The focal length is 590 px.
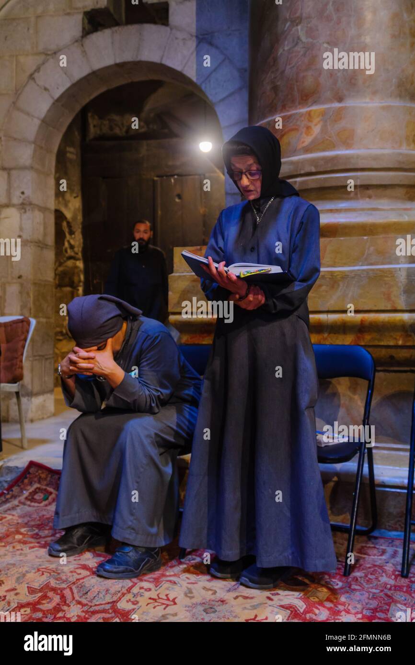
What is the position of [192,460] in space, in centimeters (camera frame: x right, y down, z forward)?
(-6, 52, 236)

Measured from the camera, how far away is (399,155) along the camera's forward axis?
3375mm

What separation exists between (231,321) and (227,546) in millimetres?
874

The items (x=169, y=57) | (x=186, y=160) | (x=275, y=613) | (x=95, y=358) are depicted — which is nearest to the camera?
(x=275, y=613)

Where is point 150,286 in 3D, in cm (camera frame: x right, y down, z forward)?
(-51, -42, 527)

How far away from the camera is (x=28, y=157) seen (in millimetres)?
5496

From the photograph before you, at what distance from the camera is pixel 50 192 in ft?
19.0

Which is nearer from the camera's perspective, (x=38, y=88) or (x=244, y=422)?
(x=244, y=422)

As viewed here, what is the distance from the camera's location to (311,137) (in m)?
3.51

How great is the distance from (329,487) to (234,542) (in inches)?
30.7

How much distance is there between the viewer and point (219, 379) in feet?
7.70

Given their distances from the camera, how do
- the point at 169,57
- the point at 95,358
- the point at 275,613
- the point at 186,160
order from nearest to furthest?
1. the point at 275,613
2. the point at 95,358
3. the point at 169,57
4. the point at 186,160

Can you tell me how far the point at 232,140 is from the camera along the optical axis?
2.31m

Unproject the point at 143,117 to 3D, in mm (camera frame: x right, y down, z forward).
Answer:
(-824, -2773, 7535)

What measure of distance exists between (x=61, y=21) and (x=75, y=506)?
474 centimetres

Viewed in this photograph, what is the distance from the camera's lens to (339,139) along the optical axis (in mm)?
3453

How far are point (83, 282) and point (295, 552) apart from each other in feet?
19.5

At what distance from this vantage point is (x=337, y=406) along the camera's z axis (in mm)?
3160

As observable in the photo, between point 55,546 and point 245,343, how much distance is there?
1.25 meters

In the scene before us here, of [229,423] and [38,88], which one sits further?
[38,88]

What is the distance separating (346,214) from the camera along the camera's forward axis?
3330mm

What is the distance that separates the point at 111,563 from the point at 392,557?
3.98ft

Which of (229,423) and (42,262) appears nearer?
(229,423)
